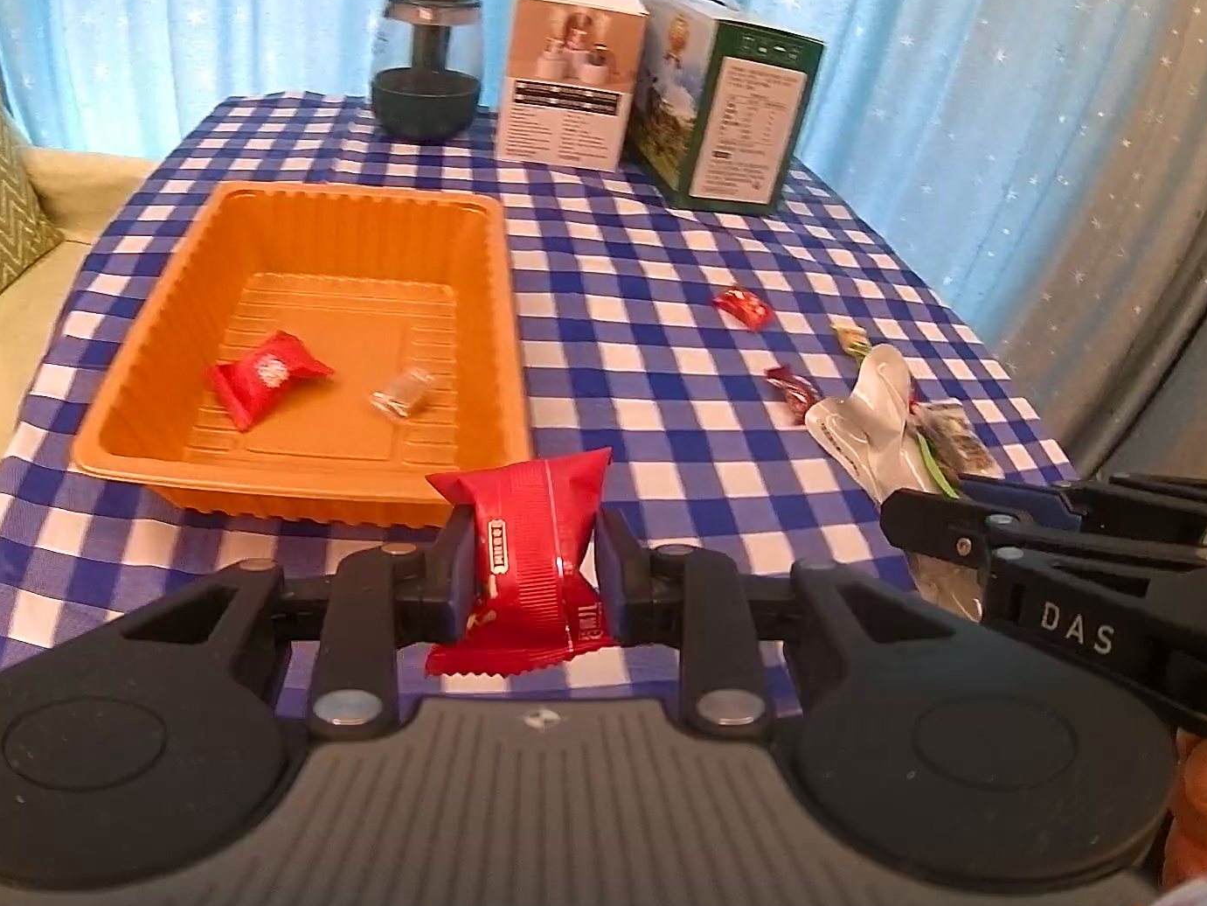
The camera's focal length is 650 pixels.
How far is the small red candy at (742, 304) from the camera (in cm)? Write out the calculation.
Actual span ≈ 4.5 cm
Endpoints: (722, 291), (768, 321)
Span in pixels = sqrt((768 - 722)^2 + (321 - 291)^2) = 55 px
Distance from the camera = focal length * actual span / span in pixels = 650 * 4.5 / 55 = 53.2 cm
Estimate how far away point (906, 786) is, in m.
0.043
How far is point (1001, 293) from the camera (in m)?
1.043
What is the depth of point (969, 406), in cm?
47.9
